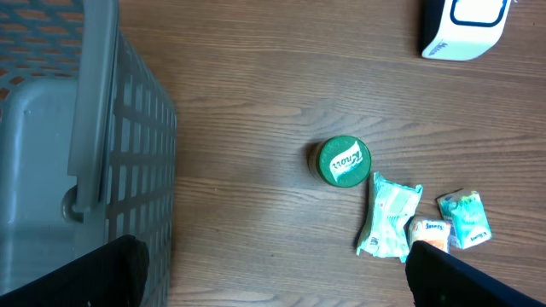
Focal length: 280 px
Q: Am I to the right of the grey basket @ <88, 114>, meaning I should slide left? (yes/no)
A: yes
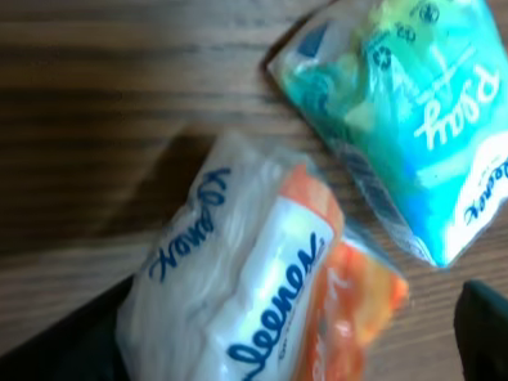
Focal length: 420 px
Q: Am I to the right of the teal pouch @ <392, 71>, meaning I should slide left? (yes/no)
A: no
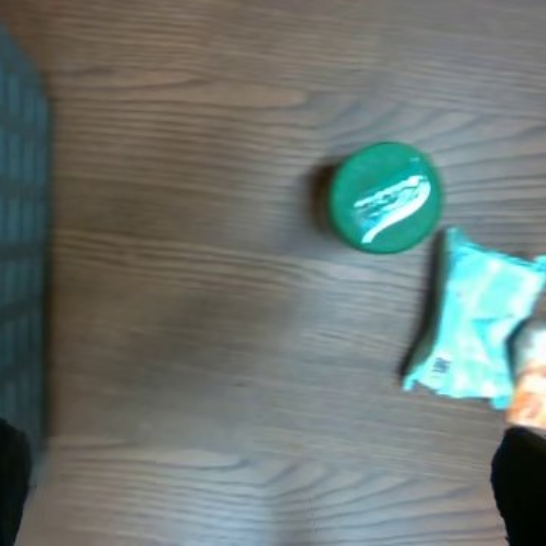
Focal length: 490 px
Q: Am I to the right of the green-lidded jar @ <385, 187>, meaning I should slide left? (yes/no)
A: no
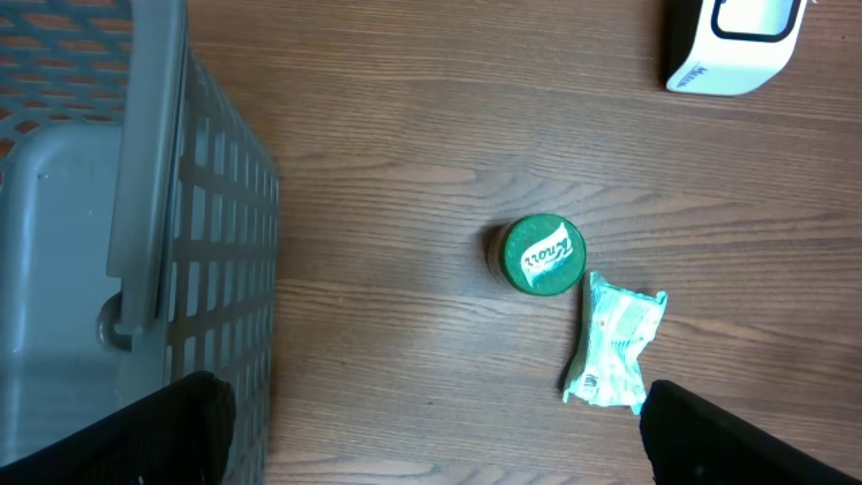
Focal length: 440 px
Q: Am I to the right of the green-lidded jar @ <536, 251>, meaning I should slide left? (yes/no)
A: no
